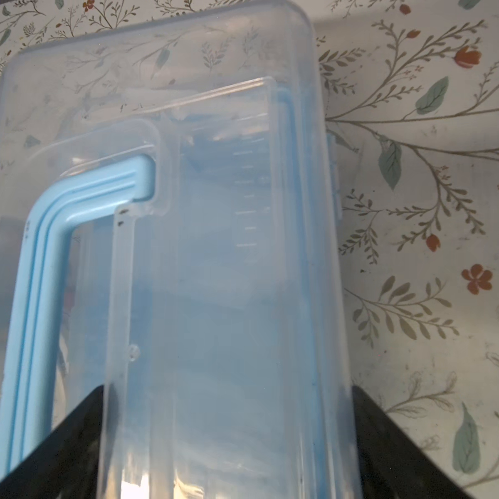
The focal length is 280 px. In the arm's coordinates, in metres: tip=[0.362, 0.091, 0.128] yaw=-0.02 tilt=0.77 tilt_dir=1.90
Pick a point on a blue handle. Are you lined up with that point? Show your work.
Blue handle: at (84, 198)
Going straight down, the gripper lands at: (277, 358)
Error right in the image: about -0.045 m
Error up in the image: about 0.065 m
Image right, in the arm's axes = (cos(yaw), sin(yaw)) = (cos(-0.02), sin(-0.02)) = (1.000, -0.020)
Image up, in the arm's axes = (-sin(yaw), cos(yaw)) = (0.020, 1.000)
Move = error right * image right + error up * image up = -0.045 * (1.000, -0.020) + 0.065 * (0.020, 1.000) = (-0.044, 0.066) m
New position = tip + move = (0.362, 0.091) + (-0.044, 0.066) = (0.318, 0.157) m
Distance to move = sqrt((-0.044)^2 + 0.066^2) = 0.079 m
Lined up (within 0.02 m)? 0.079 >= 0.02, so no
